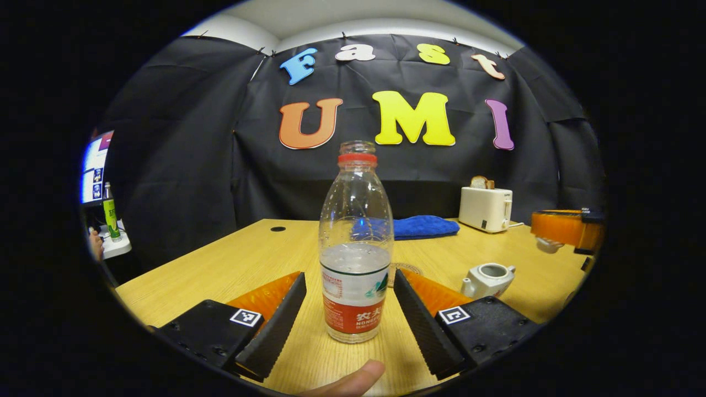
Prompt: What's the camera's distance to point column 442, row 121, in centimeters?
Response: 56.7 centimeters

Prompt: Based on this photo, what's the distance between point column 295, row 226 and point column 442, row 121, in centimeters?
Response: 71.6 centimeters

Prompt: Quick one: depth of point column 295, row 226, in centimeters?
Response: 55.8 centimeters

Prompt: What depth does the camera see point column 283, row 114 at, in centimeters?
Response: 63.1 centimeters

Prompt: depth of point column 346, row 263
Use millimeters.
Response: 100 millimeters

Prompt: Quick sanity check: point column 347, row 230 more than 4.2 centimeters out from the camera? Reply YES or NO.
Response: YES

